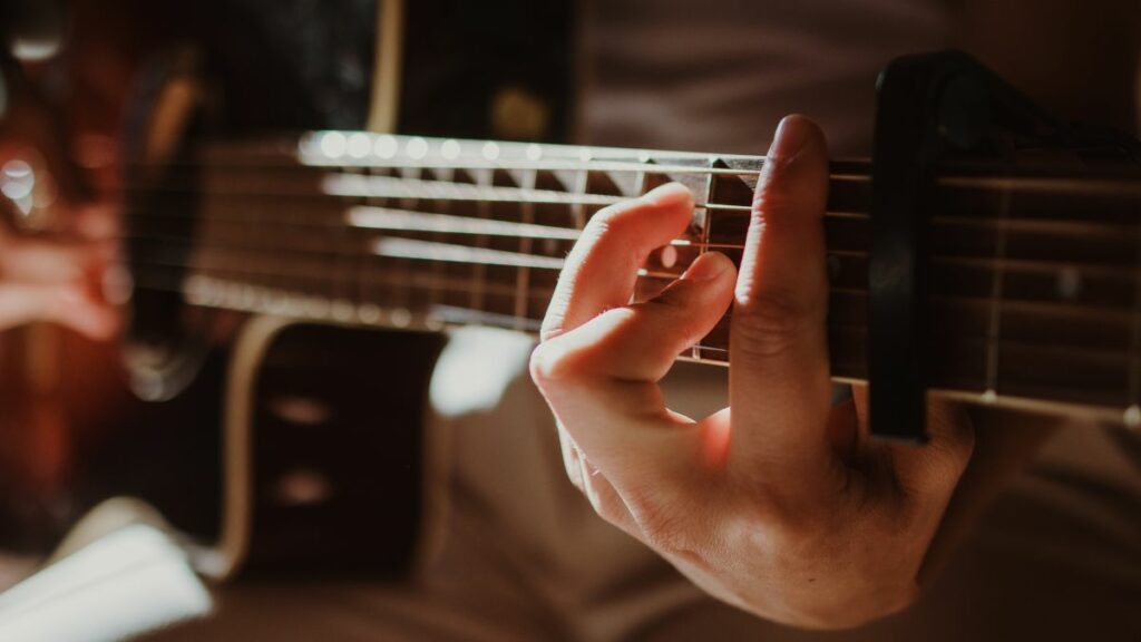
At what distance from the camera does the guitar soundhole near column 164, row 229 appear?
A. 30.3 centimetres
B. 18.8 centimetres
A. 30.3 centimetres
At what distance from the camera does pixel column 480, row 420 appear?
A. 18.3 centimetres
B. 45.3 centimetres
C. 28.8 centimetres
C. 28.8 centimetres
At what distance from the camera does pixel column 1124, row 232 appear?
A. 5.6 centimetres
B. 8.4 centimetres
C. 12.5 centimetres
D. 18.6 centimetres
C. 12.5 centimetres
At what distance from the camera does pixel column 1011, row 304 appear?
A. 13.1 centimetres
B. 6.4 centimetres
A. 13.1 centimetres
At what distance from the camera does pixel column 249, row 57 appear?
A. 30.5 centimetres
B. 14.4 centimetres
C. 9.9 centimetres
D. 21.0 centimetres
A. 30.5 centimetres
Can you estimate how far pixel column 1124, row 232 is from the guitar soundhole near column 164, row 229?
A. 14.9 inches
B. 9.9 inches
B. 9.9 inches
